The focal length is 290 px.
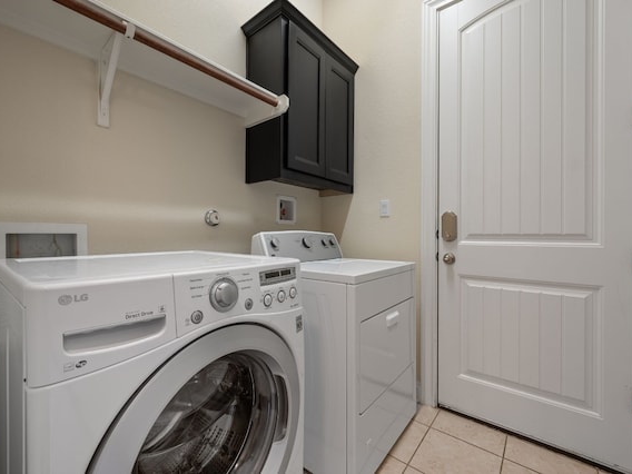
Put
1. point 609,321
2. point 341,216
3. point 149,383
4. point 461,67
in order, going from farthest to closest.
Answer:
point 341,216 > point 461,67 > point 609,321 > point 149,383

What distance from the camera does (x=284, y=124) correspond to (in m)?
1.42

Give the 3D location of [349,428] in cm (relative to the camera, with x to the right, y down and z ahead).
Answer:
(12, 69, 106)

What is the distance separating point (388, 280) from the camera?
4.23 feet

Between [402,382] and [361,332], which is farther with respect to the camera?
[402,382]

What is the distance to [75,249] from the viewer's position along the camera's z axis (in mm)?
993

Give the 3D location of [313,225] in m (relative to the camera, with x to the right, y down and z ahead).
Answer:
(-0.02, -0.08, 2.08)

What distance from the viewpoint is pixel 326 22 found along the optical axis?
212 centimetres

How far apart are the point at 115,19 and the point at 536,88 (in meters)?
1.69

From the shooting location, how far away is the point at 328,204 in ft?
6.96

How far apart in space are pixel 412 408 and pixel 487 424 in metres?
0.38

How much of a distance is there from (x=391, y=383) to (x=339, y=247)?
91 cm

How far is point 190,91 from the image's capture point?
1.31m

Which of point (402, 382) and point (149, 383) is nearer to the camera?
point (149, 383)

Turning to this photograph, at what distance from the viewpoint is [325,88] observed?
1685 mm

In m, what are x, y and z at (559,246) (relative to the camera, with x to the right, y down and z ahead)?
(1.08, 0.04, 1.35)

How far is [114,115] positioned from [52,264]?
66 centimetres

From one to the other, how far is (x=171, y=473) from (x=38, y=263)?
643mm

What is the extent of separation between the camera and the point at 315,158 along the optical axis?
161 cm

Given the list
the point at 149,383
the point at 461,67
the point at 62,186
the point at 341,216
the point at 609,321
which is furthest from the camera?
the point at 341,216

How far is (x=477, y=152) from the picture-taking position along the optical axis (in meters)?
1.55

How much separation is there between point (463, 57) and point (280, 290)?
1608 millimetres
